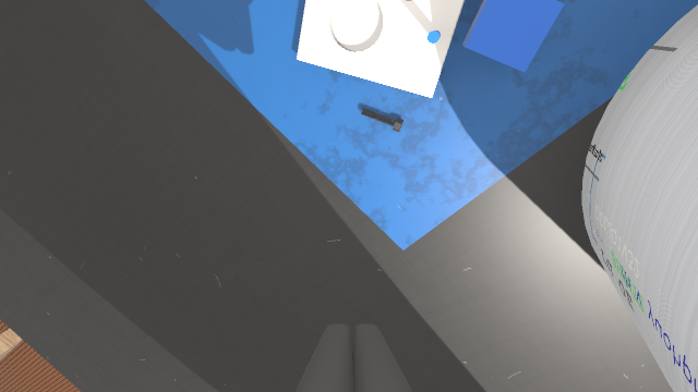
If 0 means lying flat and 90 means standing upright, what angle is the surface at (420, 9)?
0 degrees

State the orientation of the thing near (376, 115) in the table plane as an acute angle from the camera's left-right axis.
18 degrees

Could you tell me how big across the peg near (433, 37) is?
0.5 cm

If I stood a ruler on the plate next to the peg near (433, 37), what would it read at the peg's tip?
3.1 cm

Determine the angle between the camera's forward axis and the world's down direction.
28 degrees

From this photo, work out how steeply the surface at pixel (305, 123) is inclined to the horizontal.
0 degrees

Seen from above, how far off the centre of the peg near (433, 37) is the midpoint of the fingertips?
7.5 cm

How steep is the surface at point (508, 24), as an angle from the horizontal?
0 degrees

